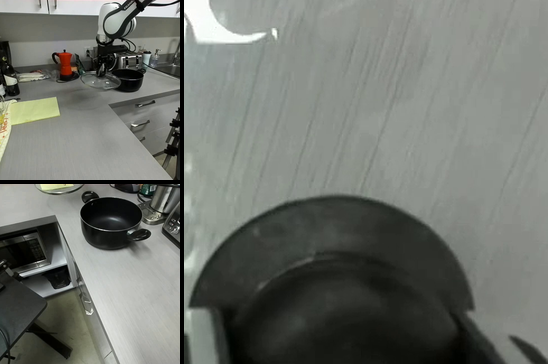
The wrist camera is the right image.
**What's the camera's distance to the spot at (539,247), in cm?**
38.6 cm.

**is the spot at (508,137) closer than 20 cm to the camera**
No.

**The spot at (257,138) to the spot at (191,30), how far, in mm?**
51 mm.

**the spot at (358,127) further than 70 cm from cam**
No.

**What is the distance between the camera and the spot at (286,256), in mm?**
162 mm.

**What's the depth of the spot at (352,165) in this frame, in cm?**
35.2 cm.

